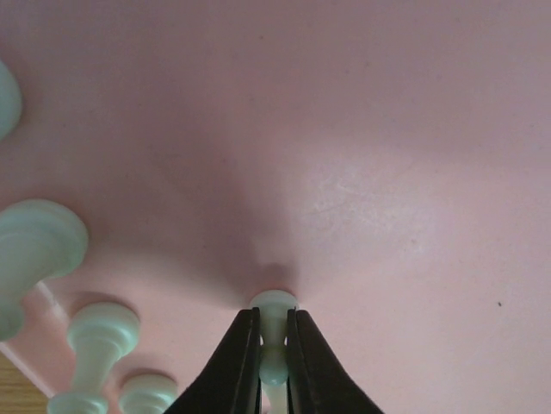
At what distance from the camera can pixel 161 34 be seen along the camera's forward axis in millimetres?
60

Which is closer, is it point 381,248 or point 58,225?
point 58,225

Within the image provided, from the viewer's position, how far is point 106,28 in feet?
0.194

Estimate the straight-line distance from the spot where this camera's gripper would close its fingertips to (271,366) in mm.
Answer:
10

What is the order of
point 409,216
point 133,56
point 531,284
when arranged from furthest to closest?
1. point 531,284
2. point 409,216
3. point 133,56

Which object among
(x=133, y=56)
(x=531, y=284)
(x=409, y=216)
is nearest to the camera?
(x=133, y=56)

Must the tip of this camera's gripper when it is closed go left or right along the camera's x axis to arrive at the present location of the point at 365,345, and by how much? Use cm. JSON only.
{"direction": "right", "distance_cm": 3.2}

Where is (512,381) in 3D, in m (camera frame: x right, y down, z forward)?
(0.103, 0.074, 0.143)

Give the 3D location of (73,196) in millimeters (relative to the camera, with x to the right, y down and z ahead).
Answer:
(-45, -3, 76)

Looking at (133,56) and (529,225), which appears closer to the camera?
(133,56)

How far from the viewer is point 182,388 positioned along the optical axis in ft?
0.396

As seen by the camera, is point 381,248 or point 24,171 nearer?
point 24,171

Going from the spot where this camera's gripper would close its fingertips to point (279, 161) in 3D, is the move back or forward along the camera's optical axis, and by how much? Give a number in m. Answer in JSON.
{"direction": "back", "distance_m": 0.019}

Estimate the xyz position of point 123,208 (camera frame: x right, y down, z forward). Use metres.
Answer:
(-0.035, 0.000, 0.079)

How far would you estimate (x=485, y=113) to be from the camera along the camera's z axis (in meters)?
0.075

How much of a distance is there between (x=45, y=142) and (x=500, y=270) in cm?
12.7

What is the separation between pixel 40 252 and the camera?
0.071 metres

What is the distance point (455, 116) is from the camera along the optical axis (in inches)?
2.93

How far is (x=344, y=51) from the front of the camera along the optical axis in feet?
0.213

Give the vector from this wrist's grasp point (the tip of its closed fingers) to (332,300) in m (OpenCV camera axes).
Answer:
(0.018, -0.006, 0.008)

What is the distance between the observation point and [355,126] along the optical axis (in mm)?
74

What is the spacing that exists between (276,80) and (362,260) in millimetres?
55

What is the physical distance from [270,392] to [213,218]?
7.0cm

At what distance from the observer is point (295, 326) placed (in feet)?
0.262

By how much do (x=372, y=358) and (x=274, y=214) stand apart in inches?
2.98

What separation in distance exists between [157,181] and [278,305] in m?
0.048

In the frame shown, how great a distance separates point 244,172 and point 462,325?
97 mm
